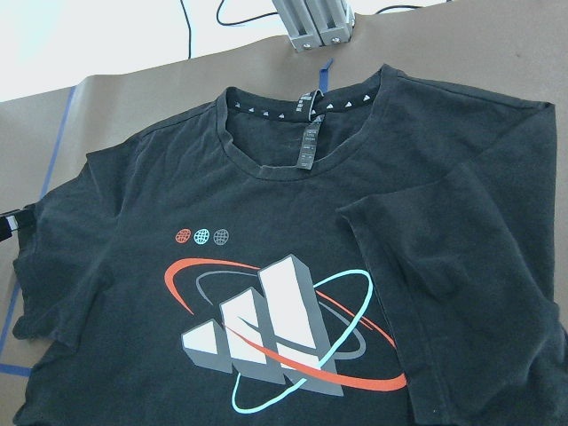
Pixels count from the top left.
- I want to know how far the surface at [406, 104] is from the camera.
(A) 246 mm (B) 155 mm (C) 389 mm
- C
- Camera-to-surface at [84, 393] range?
(A) 425 mm (B) 221 mm (C) 816 mm (D) 1566 mm
- A
- Now find how far the surface at [84, 393] is from the surface at [75, 394]. Roughly is fine.
- 12 mm.
- Checking: how far is the surface at [75, 394] from my camera right now?
(A) 94 mm (B) 201 mm (C) 916 mm (D) 429 mm
- D
- Depth reading at the surface at [221, 275]?
(A) 411 mm (B) 871 mm
- A
